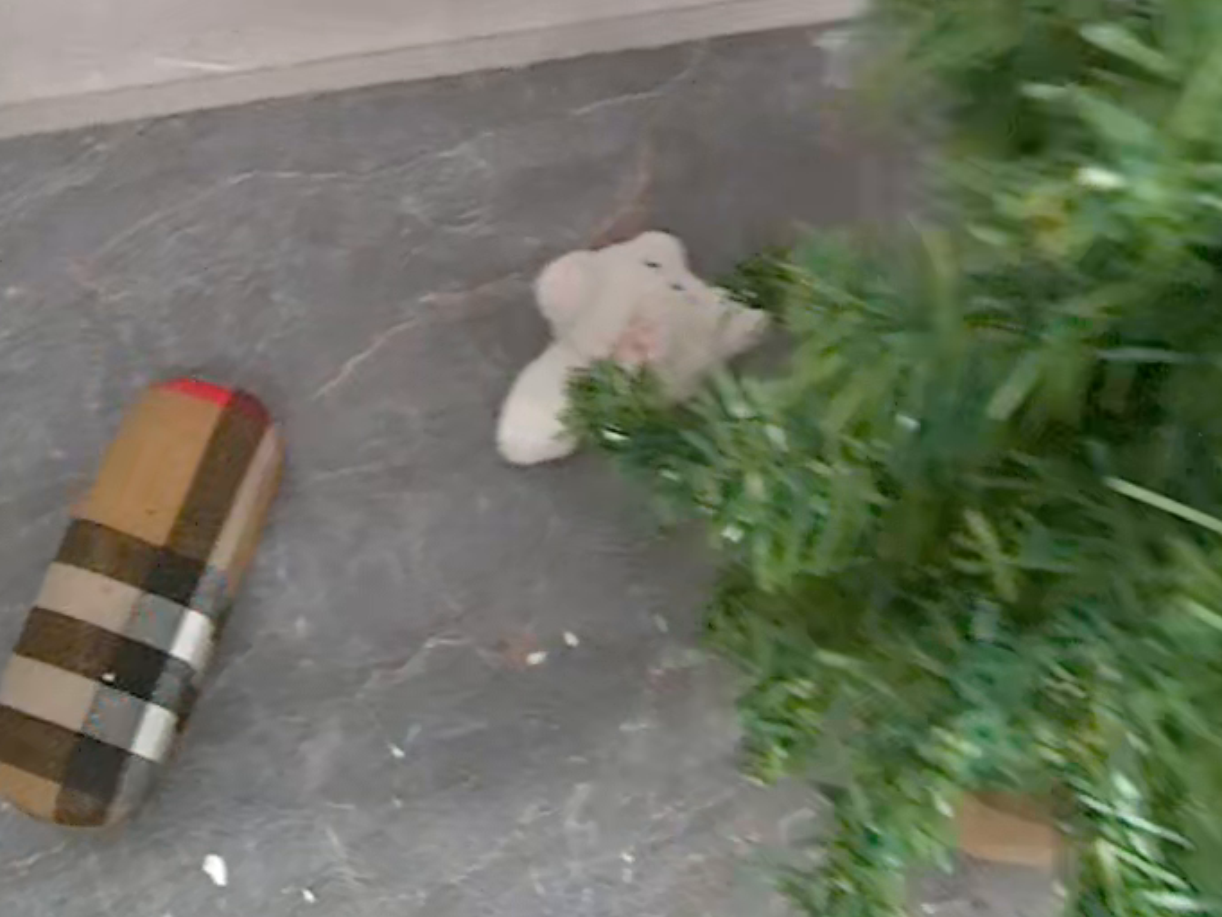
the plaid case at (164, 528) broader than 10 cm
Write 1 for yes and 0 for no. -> 0
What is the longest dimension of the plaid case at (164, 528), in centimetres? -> 15.6 cm
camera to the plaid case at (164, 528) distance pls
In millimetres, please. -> 430 mm
